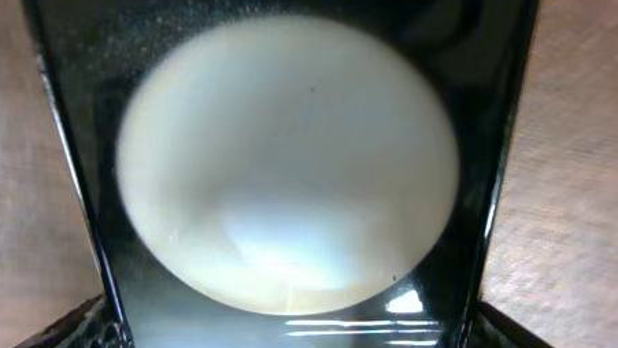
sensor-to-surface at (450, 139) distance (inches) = 3.0
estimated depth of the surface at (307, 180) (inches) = 3.0
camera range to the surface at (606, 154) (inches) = 3.3
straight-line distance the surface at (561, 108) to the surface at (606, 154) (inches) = 0.5
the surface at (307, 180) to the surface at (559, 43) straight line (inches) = 1.9
